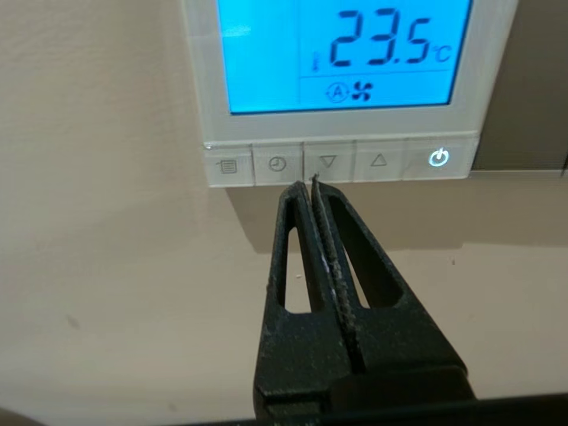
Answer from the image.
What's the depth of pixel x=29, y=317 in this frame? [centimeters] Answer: The camera is 18.4 cm from pixel x=29, y=317.
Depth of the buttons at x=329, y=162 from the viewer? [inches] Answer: Looks like 4.8 in.
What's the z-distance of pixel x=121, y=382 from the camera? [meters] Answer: It's about 0.216 m away.
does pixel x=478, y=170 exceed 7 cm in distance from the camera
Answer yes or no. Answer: yes
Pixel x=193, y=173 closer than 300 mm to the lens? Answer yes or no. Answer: yes
